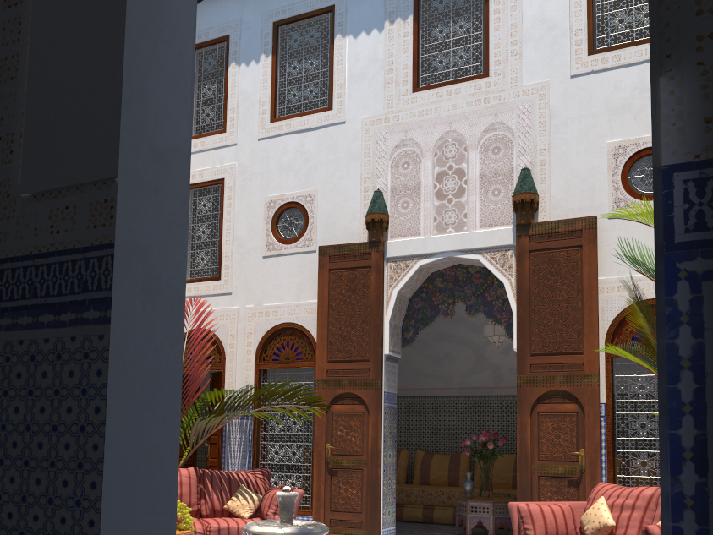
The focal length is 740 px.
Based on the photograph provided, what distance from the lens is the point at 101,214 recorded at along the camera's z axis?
3.94 feet

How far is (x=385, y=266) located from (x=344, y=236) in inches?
19.2

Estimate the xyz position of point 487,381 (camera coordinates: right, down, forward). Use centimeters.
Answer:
(141, 122, 790)

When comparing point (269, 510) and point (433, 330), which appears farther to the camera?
point (433, 330)

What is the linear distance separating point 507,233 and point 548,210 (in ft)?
1.09

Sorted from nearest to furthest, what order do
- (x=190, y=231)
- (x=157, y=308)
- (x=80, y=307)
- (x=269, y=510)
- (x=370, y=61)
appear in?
1. (x=157, y=308)
2. (x=80, y=307)
3. (x=269, y=510)
4. (x=370, y=61)
5. (x=190, y=231)

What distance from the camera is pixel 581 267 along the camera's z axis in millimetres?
5395

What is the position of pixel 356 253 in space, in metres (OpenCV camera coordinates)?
(0.00, -0.11, 6.20)

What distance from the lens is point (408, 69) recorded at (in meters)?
6.45

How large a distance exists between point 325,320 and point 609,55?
2913 mm

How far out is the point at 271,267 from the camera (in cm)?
664

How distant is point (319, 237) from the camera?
6.49 m

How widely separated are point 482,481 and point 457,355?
2.00 metres

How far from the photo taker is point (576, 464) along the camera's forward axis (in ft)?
16.7

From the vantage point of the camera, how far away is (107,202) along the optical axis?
47.3 inches

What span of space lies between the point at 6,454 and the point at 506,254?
4.86 metres

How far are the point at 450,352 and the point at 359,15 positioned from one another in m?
3.53

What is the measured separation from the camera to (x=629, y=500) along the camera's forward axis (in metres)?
4.01

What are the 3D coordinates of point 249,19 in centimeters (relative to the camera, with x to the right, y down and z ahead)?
(-102, -232, 734)

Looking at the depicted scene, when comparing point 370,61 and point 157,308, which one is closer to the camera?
point 157,308

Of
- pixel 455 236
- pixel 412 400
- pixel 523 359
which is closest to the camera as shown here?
pixel 523 359

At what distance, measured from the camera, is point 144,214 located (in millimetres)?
1031

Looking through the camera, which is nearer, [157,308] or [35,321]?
[157,308]
